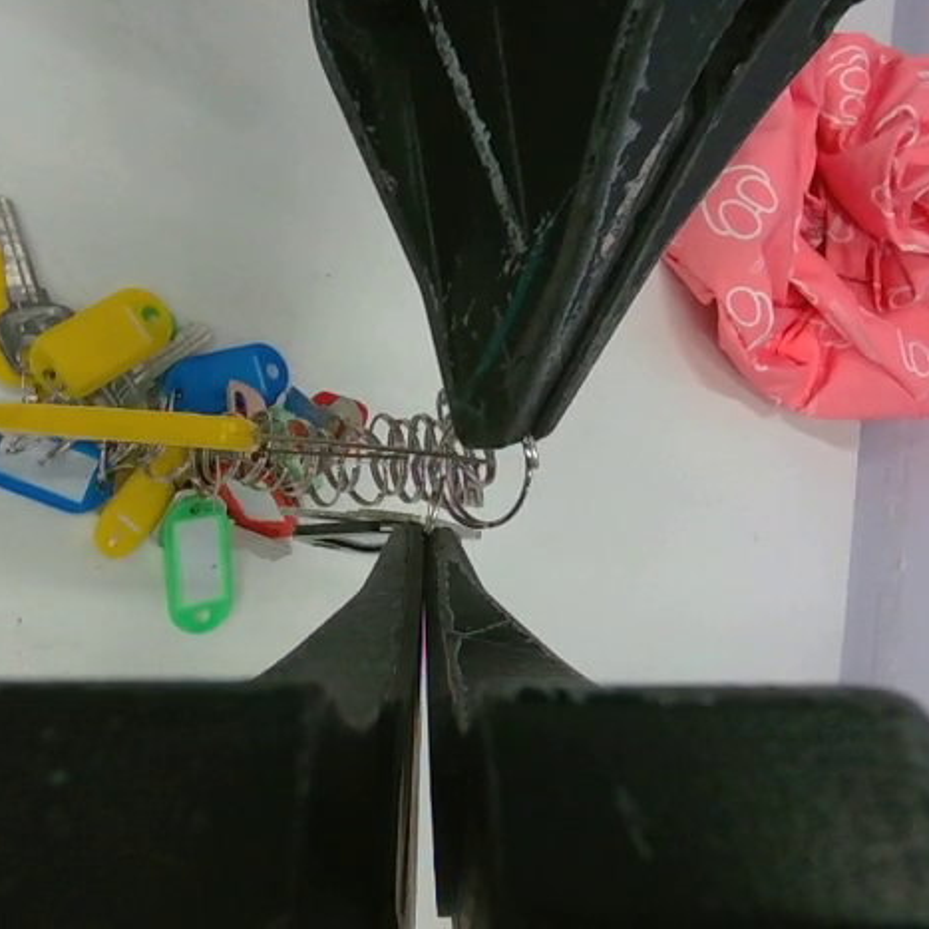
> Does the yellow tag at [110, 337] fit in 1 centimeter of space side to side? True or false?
False
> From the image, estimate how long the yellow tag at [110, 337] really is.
4.7 centimeters
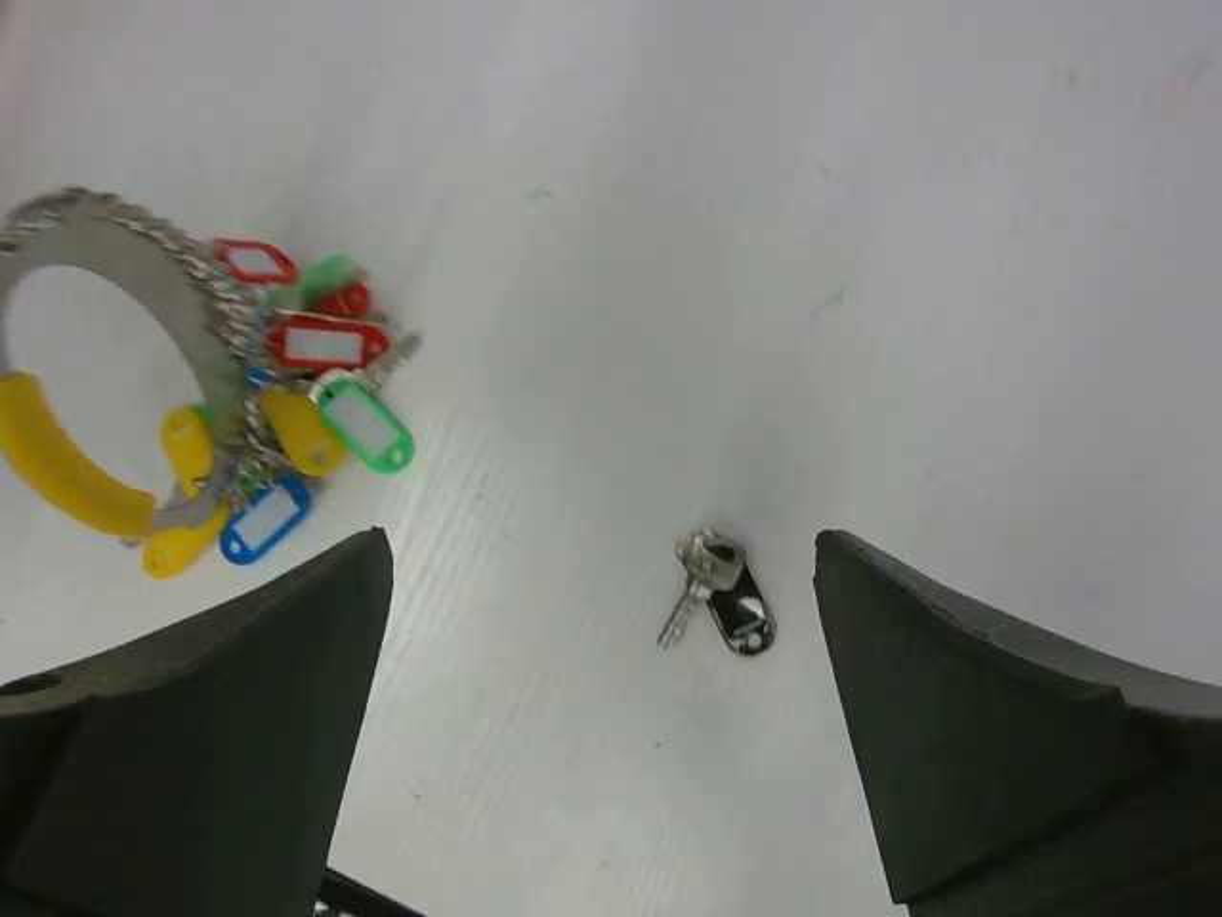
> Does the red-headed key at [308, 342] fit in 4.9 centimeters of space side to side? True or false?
True
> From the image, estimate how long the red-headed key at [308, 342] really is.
4.9 centimeters
